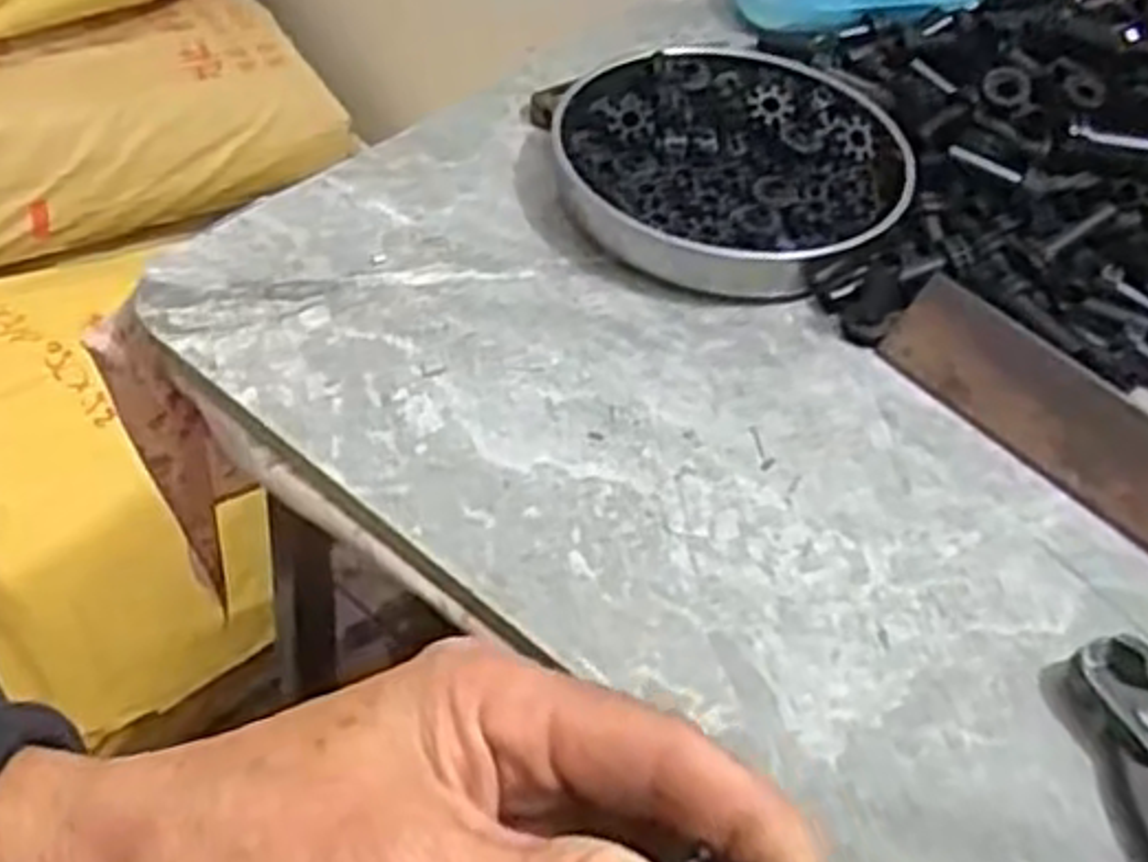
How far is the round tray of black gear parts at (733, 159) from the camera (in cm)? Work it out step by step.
Opposite edges: (553, 175), (916, 175)
Physical size ≈ 14.6 cm
Size in pixels = 916 − 553 = 363 px
Focal length ≈ 1290 px
Distance = focal length × physical size ÷ size in pixels = 1290 × 14.6 ÷ 363 = 51.9 cm
